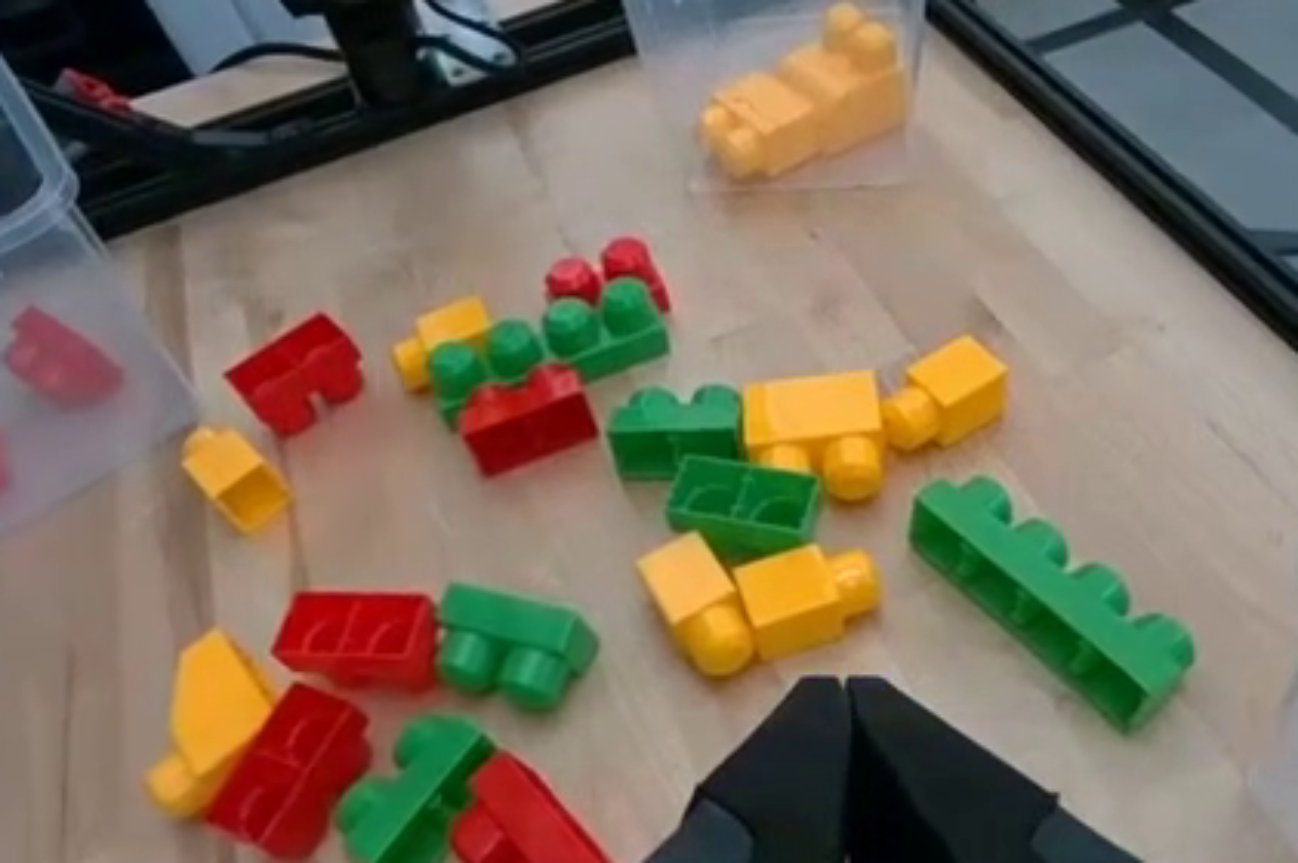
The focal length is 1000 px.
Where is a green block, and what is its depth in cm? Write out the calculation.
Pixel: (1114, 654)
Opposite edges: (929, 485), (1166, 691)
Span in the image = √((1166 − 929)² + (691 − 485)²) = 314 px
Physical span ≈ 12.8 cm
Depth = focal length × physical span / span in the image = 1000 × 12.8 / 314 = 40.8 cm
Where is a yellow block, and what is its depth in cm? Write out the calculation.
Pixel: (692, 590)
Opposite edges: (669, 543), (732, 669)
Span in the image = √((732 − 669)² + (669 − 543)²) = 141 px
Physical span ≈ 6.1 cm
Depth = focal length × physical span / span in the image = 1000 × 6.1 / 141 = 43.3 cm
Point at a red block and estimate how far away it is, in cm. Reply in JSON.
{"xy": [519, 839], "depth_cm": 36.5}
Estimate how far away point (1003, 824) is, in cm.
7.0
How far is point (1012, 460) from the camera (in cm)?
47.2
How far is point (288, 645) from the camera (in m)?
0.422
